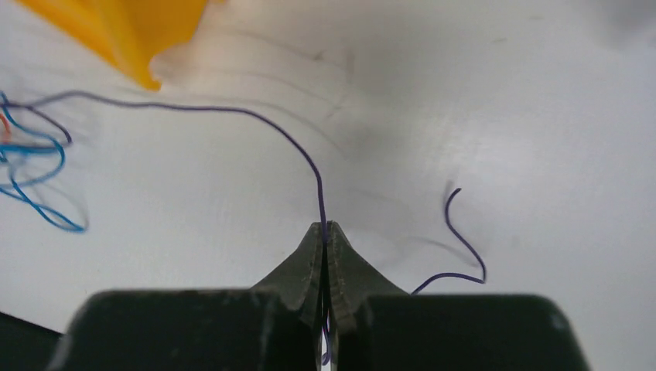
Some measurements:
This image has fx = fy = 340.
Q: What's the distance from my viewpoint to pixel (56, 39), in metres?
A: 0.191 m or so.
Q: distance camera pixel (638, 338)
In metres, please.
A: Pixel (638, 338) sits about 0.177 m away.
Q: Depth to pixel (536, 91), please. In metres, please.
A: I'd say 0.157 m.
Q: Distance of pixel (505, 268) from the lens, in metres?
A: It's about 0.180 m away.
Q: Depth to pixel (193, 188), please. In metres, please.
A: That's 0.199 m.
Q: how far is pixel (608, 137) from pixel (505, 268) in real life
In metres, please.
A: Approximately 0.082 m.
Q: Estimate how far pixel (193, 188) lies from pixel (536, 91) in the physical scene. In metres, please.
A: They're about 0.191 m apart.
